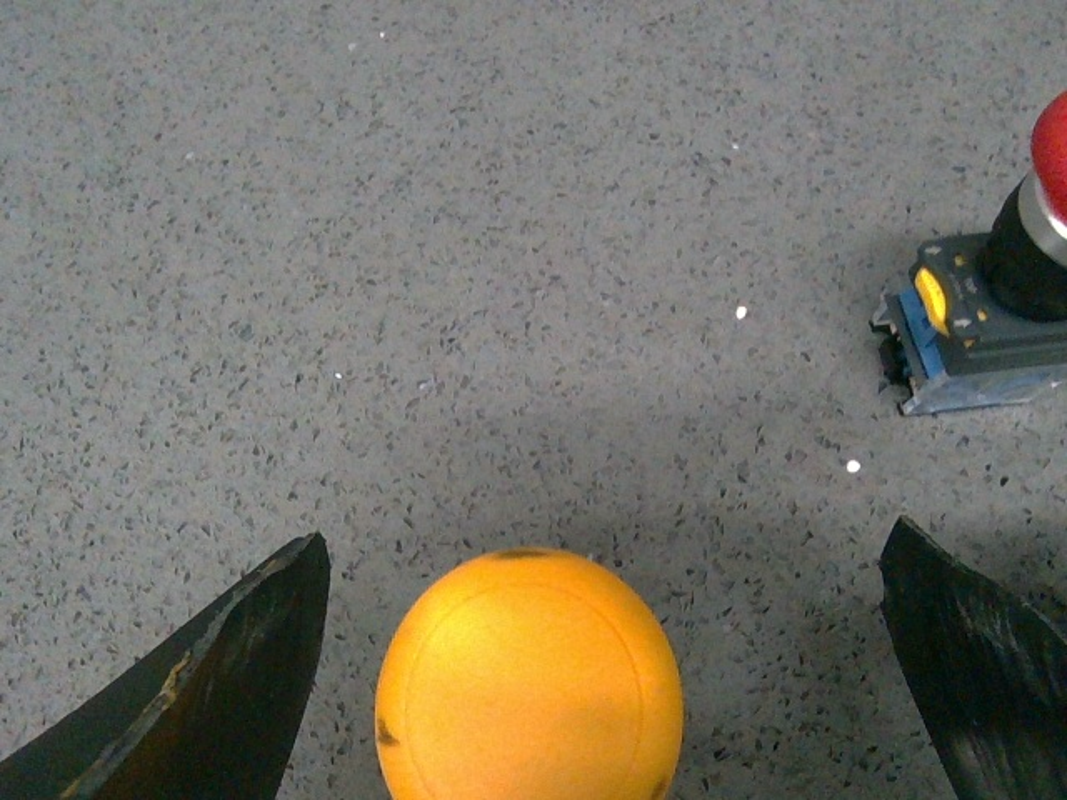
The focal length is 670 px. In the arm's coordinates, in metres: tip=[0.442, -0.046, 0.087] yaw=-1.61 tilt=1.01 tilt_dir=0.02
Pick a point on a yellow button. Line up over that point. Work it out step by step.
Yellow button: at (530, 675)
Going straight down, the gripper lands at: (591, 549)
Offset right in the image ≈ -0.007 m
Offset up in the image ≈ -0.019 m
Image right, in the arm's axes = (cos(yaw), sin(yaw)) = (cos(-1.61), sin(-1.61)) = (-0.039, -0.999)
Image up, in the arm's axes = (-sin(yaw), cos(yaw)) = (0.999, -0.039)
Move = offset right × image right + offset up × image up = -0.007 × (-0.039, -0.999) + (-0.019) × (0.999, -0.039) = (-0.019, 0.008) m
Goal = tip + move = (0.442, -0.046) + (-0.019, 0.008) = (0.423, -0.038) m
Length of the move = √((-0.019)² + 0.008²) = 0.021 m
Lined up already (within 0.02 m)? 0.021 ≥ 0.02, so no
